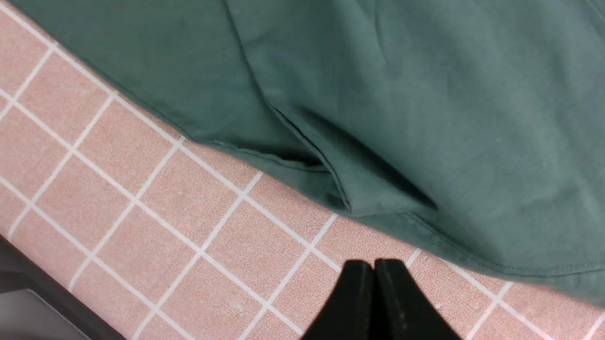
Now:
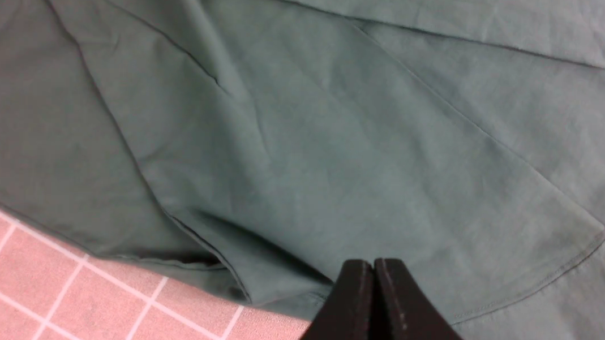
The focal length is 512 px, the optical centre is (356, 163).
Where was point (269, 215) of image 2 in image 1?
[377, 122]
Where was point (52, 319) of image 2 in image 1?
[142, 198]
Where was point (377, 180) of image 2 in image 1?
[504, 99]
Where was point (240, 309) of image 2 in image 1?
[332, 218]
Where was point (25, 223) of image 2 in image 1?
[123, 96]
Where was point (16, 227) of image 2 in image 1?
[113, 98]
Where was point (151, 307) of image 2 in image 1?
[243, 201]
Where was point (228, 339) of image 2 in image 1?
[318, 246]
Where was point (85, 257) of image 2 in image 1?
[180, 140]
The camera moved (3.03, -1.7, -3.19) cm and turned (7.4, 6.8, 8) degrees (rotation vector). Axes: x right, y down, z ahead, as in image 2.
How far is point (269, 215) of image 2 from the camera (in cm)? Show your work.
Same point in image 1: (377, 122)
Lens distortion: small
With the camera's turn undone = (377, 122) rotated by (-7.4, -6.8, -8) degrees = (315, 190)
Parallax in x = 315 − 269 = 46 px
Pixels from centre = 315 − 356 = -41 px
Depth = (focal length × move right − pixels from centre × move ahead) / parallax = (512 × 3.03 − (-41) × (-3.19)) / 46 = (1551.36 − 130.79) / 46 = 1420.57 / 46 = 30.9 cm
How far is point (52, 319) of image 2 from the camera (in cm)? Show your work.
Same point in image 1: (142, 198)
Lens distortion: small
With the camera's turn undone = (142, 198) rotated by (-7.4, -6.8, -8) degrees = (73, 306)
Parallax in x = 73 − 52 = 21 px
Pixels from centre = 73 − 356 = -283 px
Depth = (focal length × move right − pixels from centre × move ahead) / parallax = (512 × 3.03 − (-283) × (-3.19)) / 21 = (1551.36 − 902.77) / 21 = 648.59 / 21 = 30.9 cm
